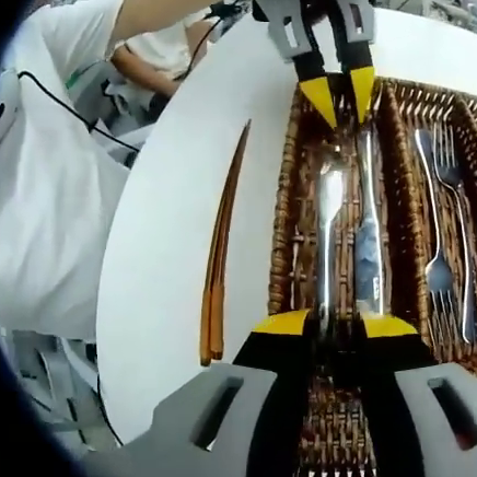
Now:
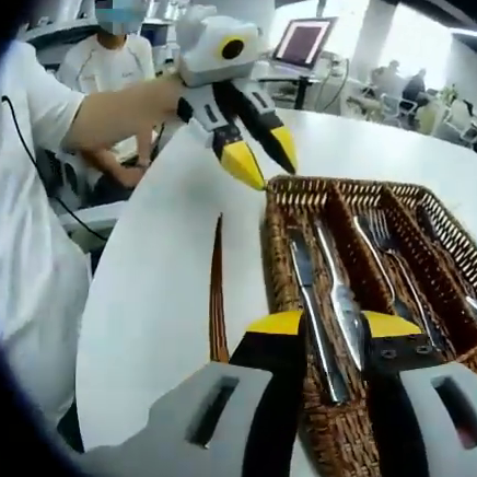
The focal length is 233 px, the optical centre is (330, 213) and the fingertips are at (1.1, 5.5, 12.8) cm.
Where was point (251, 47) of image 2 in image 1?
out of view
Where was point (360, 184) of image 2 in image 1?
[425, 90]
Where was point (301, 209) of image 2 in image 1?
[347, 114]
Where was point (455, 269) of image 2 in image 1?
out of view
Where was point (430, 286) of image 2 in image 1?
out of view
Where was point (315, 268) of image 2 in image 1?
[346, 193]
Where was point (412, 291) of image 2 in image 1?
[464, 248]
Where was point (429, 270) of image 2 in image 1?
out of view
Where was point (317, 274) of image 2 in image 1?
[347, 201]
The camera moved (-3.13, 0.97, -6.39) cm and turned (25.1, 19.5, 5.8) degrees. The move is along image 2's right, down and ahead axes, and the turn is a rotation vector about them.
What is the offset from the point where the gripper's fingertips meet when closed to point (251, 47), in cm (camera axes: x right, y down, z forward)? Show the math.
Match in image 1: out of view, so can't triangulate
Estimated depth ≈ 16.7 cm
Right of the camera ≈ -7.4 cm
Down from the camera ≈ -15.5 cm
From the fingertips = (right, down, depth) − fingertips = (-7.4, -15.5, 16.7) − (1.1, 5.5, 12.8) = (-8.5, -21.0, 3.9) cm
Between the fingers? no
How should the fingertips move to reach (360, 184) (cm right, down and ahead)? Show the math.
Match in image 1: (425, 90)
Lens distortion: too large to triangulate
Estimated depth ≈ 31.3 cm
Right of the camera = (x − centre x) × depth / focal length = (360 − 330) × 31.3 / 233 = 4.0 cm
Down from the camera = (y − centre y) × depth / focal length = (184 − 213) × 31.3 / 233 = -3.9 cm
From the fingertips = (right, down, depth) − fingertips = (4.0, -3.9, 31.3) − (1.1, 5.5, 12.8) = (2.9, -9.4, 18.5) cm
Between the fingers? no
